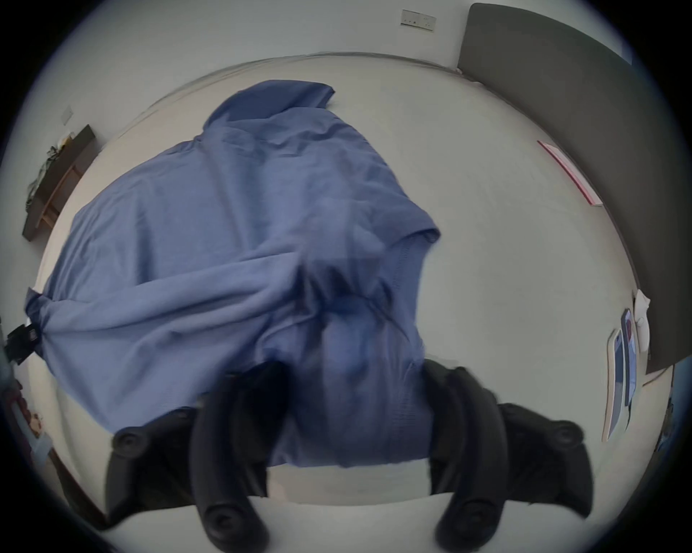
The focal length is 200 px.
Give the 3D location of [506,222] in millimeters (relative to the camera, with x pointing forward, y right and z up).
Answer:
(148, 149, 50)

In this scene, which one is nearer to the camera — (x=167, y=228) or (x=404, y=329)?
(x=404, y=329)

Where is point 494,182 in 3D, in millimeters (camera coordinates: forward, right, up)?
(171, 164, 104)

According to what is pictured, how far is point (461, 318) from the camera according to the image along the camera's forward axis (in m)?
0.114

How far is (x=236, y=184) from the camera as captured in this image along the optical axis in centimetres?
15.1

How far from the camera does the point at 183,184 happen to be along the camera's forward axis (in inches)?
6.33

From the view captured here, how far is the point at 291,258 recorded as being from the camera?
0.123 metres

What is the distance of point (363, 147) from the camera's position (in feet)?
0.561

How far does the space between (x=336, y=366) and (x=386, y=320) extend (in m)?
0.040

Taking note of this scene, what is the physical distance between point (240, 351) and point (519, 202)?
0.290 metres

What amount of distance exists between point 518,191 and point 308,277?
25.0 cm

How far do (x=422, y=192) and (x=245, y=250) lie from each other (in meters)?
0.145

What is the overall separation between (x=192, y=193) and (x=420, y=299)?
22.3 centimetres

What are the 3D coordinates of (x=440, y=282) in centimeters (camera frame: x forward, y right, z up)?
(12.4, 6.2, -0.3)

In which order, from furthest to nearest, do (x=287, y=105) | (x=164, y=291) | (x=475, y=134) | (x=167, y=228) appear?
1. (x=475, y=134)
2. (x=287, y=105)
3. (x=167, y=228)
4. (x=164, y=291)

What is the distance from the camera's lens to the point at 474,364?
0.338ft

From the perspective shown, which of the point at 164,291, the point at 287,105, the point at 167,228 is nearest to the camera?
the point at 164,291

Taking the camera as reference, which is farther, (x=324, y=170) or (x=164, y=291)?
(x=324, y=170)

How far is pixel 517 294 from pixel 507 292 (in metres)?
0.012

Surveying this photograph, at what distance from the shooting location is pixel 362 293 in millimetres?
121

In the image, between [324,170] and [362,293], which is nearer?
[362,293]

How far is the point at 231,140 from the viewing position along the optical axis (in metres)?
0.168

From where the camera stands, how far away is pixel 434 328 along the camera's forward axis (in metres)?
0.112
